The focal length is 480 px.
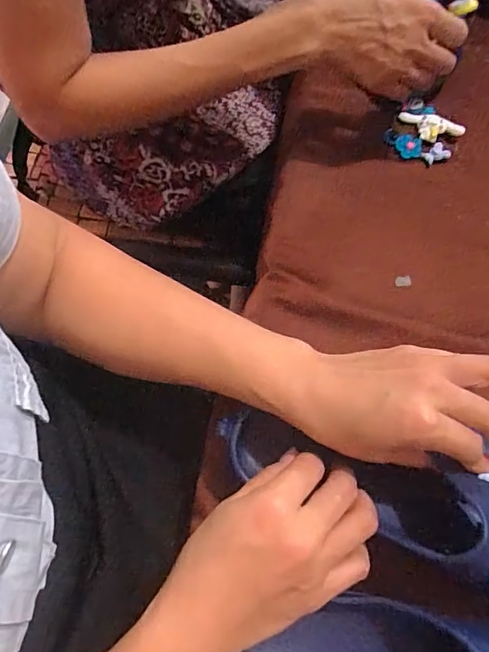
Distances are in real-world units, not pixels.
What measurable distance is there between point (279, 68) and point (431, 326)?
247 millimetres

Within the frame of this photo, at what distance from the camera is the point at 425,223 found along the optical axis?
1.480 ft

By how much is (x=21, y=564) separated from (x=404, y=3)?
0.453m

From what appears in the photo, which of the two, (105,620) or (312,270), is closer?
(105,620)

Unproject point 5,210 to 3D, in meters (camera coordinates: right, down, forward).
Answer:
(-0.141, -0.068, 0.281)

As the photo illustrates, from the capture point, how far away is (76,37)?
1.111ft

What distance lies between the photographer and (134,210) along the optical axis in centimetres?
57.7

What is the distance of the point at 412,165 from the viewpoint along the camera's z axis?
0.472 m

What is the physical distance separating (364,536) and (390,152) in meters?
0.361

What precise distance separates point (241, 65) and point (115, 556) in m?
0.391

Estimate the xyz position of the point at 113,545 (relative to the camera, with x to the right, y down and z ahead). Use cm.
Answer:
(-9.9, 16.6, 36.1)

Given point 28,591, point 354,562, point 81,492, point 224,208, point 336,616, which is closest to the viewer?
point 28,591

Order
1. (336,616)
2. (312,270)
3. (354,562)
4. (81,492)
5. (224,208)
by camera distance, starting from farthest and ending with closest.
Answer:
(224,208) > (312,270) > (81,492) > (336,616) > (354,562)

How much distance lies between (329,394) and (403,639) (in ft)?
0.577

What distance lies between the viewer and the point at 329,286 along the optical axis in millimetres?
418

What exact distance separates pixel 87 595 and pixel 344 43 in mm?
467

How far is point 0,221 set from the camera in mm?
278

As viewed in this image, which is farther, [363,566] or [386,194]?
[386,194]

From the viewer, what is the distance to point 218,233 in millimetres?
608

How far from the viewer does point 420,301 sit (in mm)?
418

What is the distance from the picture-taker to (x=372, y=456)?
11.74 inches

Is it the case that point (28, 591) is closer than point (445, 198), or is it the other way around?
point (28, 591)

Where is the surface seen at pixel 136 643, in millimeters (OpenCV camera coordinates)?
(-60, 177, 266)
